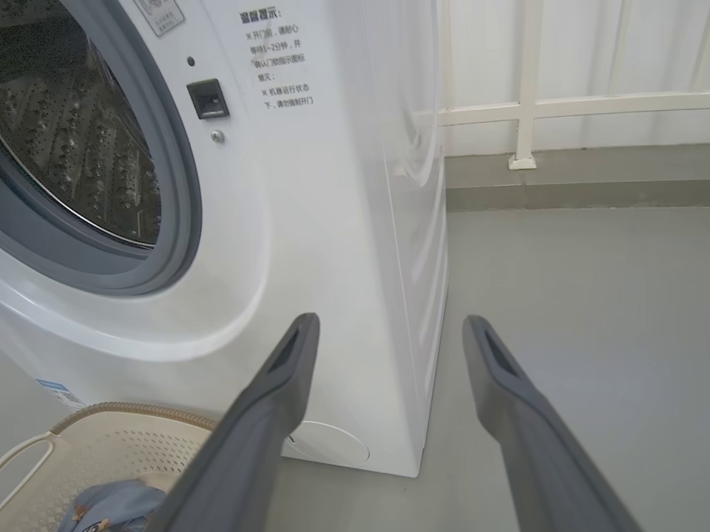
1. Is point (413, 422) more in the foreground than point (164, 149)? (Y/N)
N
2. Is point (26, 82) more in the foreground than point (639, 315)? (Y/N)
Y
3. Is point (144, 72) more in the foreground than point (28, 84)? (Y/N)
Y
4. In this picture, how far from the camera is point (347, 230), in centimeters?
It's about 23.1 cm away.
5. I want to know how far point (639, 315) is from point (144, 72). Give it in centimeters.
Around 72.5 cm.
